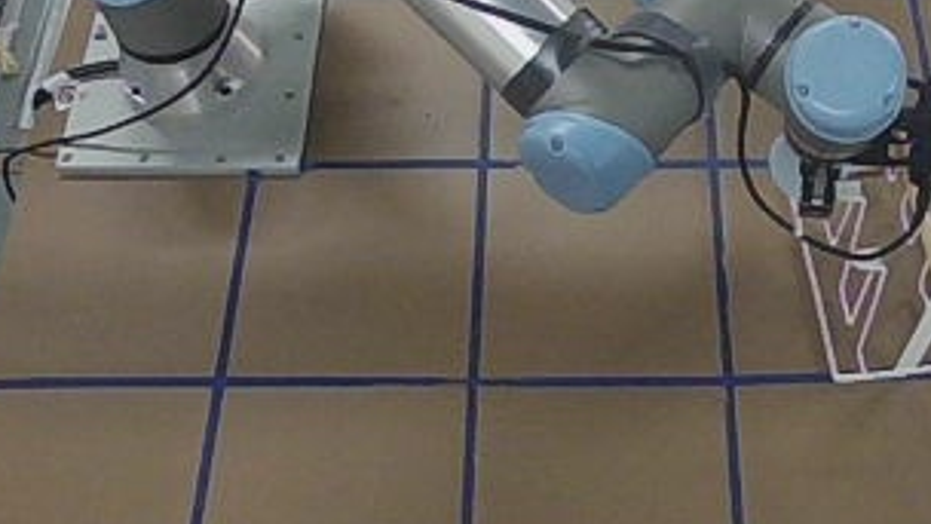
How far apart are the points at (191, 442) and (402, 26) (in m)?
0.51
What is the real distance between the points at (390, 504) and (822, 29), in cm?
57.6
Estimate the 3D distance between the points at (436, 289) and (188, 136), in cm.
32.0
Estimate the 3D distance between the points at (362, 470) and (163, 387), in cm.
20.9
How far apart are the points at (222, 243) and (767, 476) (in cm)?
58.2
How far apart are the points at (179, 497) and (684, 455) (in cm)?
45.4
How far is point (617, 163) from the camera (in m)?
0.68
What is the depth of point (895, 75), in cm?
70.1
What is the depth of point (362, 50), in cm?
125.6
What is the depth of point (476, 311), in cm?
109.7
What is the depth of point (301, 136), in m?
1.19
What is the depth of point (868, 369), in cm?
106.1
